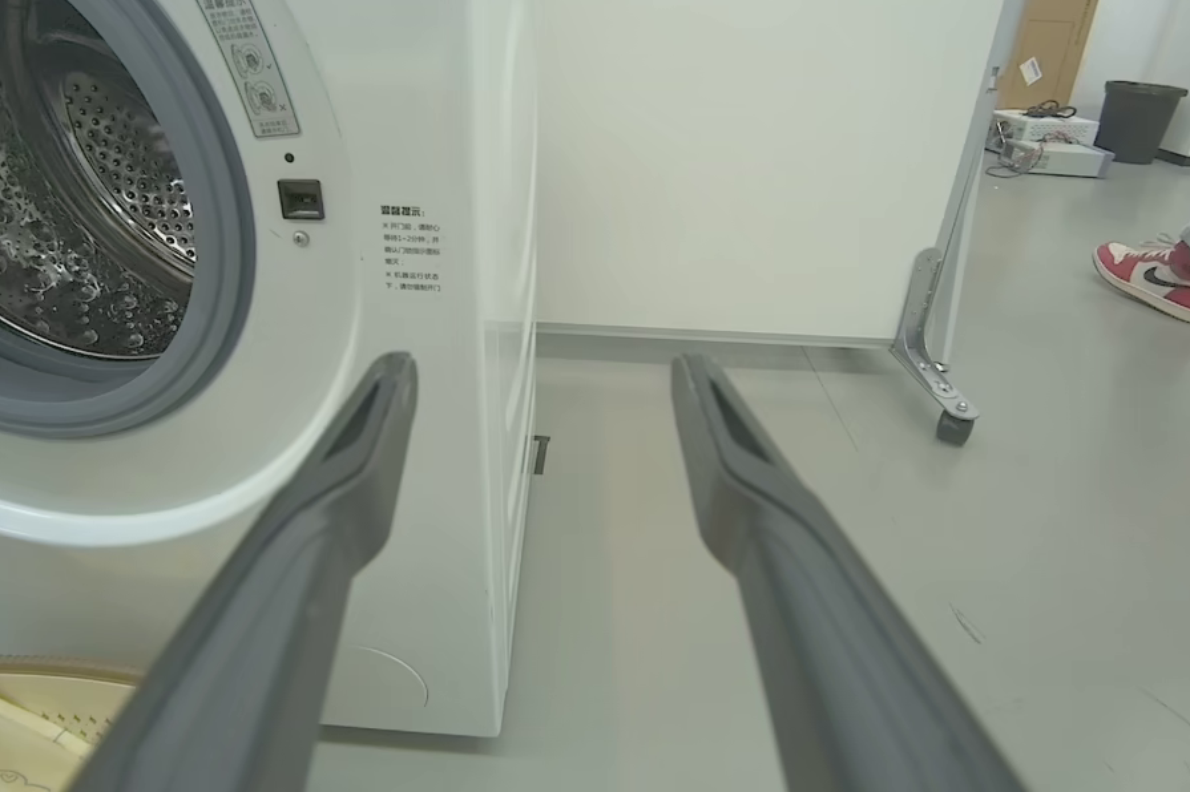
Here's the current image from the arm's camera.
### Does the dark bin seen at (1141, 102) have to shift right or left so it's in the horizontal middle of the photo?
left

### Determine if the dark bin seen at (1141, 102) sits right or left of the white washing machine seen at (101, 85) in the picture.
right

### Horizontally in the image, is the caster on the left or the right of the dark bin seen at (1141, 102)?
left

